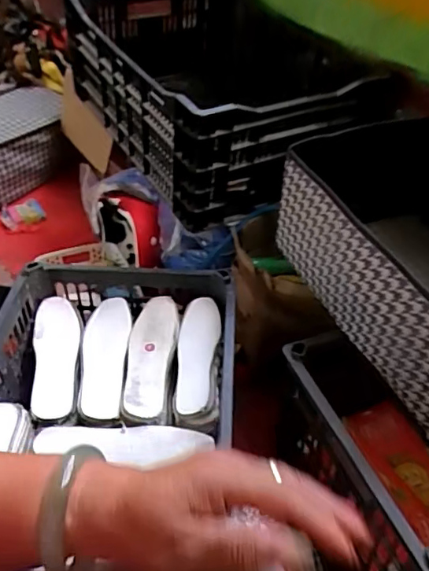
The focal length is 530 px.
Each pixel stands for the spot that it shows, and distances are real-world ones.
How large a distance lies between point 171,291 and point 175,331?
0.085 m

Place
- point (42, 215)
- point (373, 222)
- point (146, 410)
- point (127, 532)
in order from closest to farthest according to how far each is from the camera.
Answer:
1. point (127, 532)
2. point (146, 410)
3. point (373, 222)
4. point (42, 215)

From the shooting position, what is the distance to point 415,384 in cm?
61.9

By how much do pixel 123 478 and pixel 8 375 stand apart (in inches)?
22.95

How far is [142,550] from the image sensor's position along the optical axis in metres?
0.256

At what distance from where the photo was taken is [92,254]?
1278 mm

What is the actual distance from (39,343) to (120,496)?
2.106 ft

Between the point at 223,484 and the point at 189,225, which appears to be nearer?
the point at 223,484

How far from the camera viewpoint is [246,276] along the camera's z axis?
0.898m

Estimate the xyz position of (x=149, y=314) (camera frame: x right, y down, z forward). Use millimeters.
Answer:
(-106, 49, 878)

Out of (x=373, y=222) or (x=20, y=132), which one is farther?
(x=20, y=132)

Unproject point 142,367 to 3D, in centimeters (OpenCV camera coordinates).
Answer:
(-10.8, 12.3, 79.5)

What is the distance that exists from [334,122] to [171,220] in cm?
35.1

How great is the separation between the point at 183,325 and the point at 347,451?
0.336m

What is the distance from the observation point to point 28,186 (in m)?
1.690

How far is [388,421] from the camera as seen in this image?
87.4cm

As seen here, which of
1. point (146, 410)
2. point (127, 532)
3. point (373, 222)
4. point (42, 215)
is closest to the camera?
point (127, 532)

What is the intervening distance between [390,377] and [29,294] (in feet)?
1.883

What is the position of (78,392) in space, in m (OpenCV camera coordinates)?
(-0.203, 0.159, 0.795)

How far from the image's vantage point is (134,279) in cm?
88.5

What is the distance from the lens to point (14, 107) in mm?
1852

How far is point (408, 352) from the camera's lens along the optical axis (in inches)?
24.02

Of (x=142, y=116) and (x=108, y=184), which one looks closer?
(x=142, y=116)
